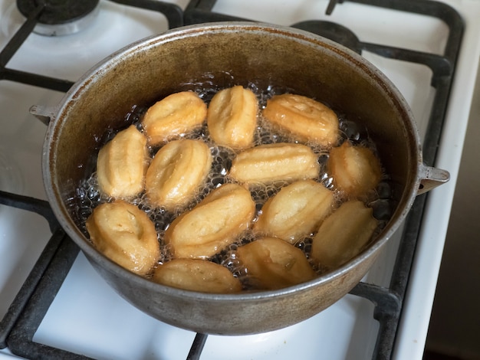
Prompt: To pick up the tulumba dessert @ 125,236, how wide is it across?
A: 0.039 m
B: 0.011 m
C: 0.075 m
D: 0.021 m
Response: A

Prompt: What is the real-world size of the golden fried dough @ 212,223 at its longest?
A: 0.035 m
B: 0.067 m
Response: B

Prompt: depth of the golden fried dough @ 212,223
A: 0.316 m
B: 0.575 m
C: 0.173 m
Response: B

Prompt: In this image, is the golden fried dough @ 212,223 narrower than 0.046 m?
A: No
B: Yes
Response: B

